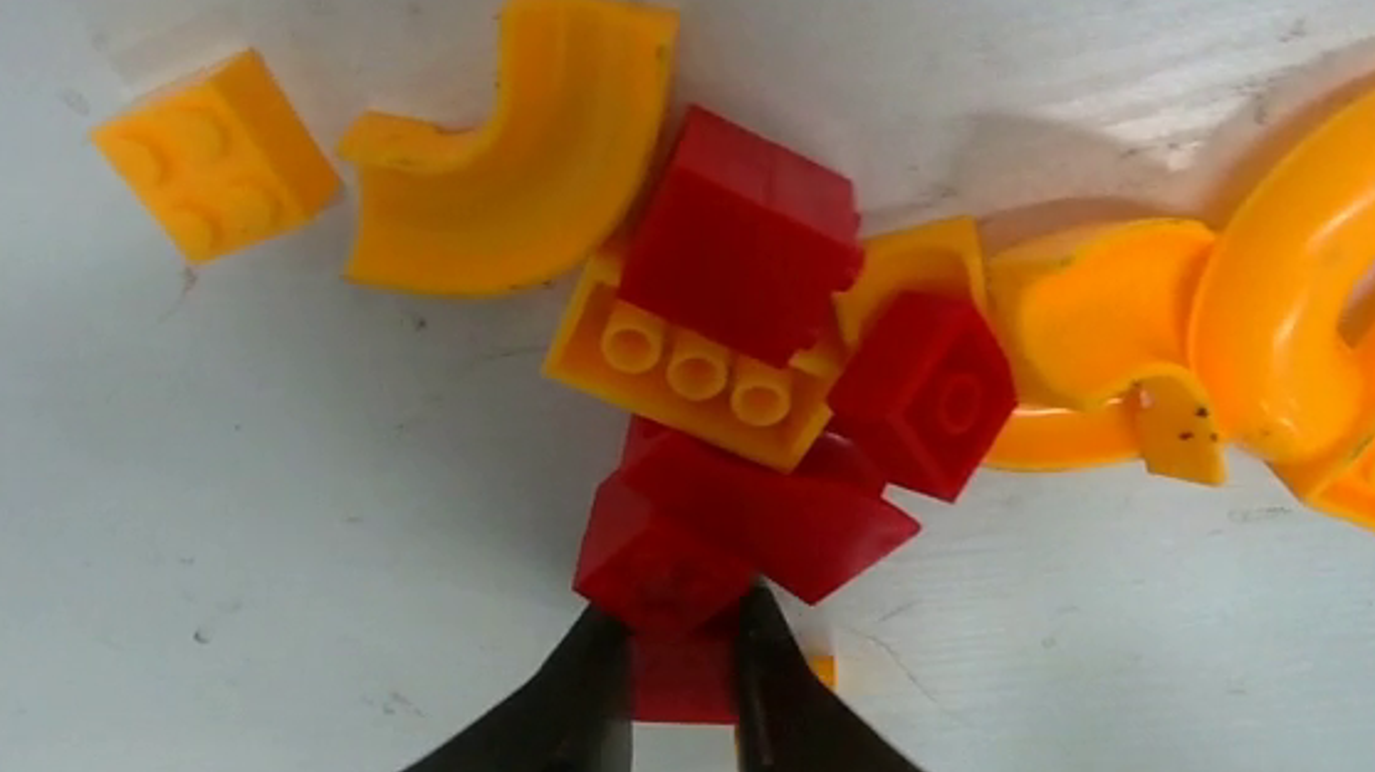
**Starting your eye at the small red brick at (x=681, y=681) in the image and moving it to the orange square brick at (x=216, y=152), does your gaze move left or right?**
left

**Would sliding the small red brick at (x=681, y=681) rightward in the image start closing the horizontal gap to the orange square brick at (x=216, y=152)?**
no

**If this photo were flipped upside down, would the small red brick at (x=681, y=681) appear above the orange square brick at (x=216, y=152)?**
yes

